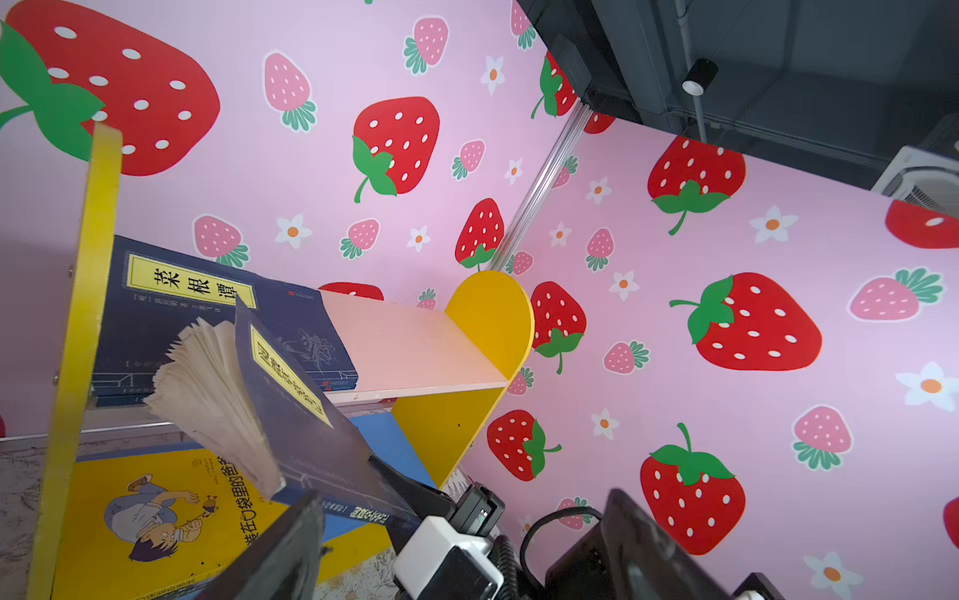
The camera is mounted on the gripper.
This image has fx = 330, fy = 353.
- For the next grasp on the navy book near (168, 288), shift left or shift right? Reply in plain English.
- The navy book near (168, 288)? left.
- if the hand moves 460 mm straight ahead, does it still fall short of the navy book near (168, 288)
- No
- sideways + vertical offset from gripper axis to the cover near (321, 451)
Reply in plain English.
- It's 79 mm to the left and 59 mm down.
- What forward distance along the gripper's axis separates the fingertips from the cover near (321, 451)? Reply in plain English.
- That'd be 75 mm.
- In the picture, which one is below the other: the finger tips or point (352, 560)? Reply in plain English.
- Point (352, 560) appears below the finger tips in the picture.
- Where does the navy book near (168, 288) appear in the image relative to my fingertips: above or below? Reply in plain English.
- In the image, the navy book near (168, 288) is above the fingertips.
